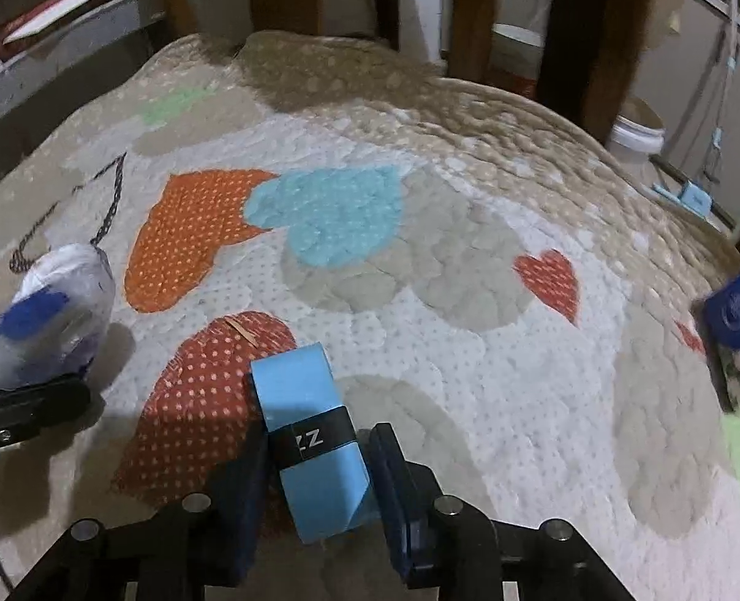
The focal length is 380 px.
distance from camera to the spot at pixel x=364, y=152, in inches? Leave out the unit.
9

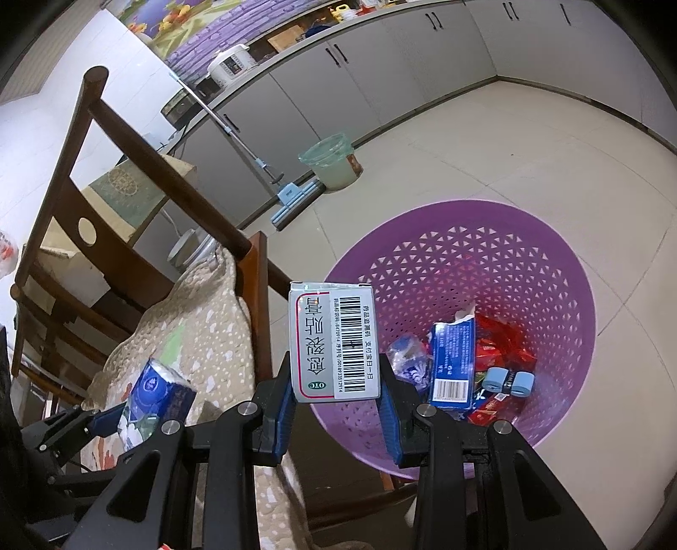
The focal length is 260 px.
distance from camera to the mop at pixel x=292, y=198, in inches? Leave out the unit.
49

